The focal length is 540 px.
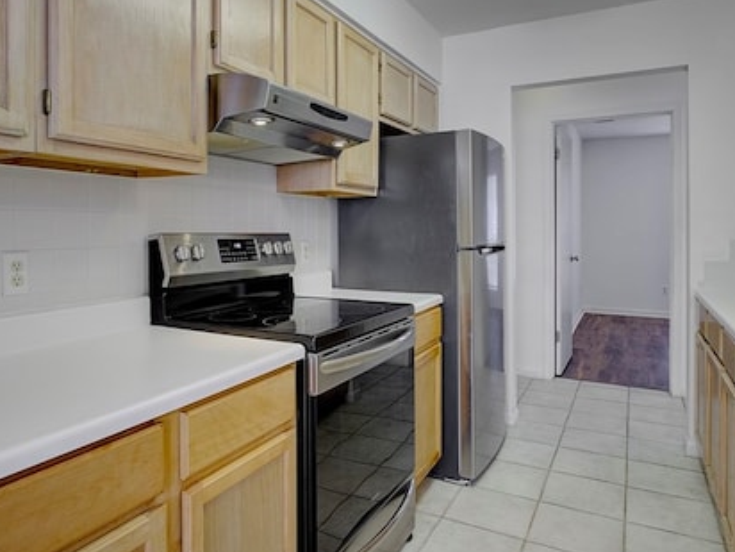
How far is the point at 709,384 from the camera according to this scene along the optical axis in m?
2.37

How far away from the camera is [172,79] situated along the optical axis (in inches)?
54.7

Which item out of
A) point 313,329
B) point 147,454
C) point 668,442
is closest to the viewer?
point 147,454

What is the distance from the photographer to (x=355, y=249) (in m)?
2.71

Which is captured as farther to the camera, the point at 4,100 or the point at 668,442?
the point at 668,442

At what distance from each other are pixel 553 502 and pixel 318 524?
52.0 inches

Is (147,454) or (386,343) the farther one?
(386,343)

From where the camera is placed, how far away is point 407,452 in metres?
2.05

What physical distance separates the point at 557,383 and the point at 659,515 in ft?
6.14

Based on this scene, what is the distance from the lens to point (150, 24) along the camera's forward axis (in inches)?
51.8

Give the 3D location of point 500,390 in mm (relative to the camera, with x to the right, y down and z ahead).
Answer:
(711, 612, 3006)

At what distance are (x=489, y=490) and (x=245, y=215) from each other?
165 centimetres

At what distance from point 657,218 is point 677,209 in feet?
12.2

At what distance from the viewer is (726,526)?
1982 mm

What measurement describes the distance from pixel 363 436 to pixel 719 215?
88.6 inches

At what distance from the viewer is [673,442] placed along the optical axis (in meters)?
3.07

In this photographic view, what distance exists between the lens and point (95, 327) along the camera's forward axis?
154 cm

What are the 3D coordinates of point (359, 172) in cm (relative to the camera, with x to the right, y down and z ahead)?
(-4, -47, 240)

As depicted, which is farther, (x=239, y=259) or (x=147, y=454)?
(x=239, y=259)

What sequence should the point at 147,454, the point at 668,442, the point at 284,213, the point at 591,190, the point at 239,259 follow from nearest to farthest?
1. the point at 147,454
2. the point at 239,259
3. the point at 284,213
4. the point at 668,442
5. the point at 591,190

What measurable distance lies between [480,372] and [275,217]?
4.07 feet

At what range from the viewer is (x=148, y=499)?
40.3 inches

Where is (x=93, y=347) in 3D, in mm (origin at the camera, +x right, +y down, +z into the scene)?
(-739, 190, 1409)
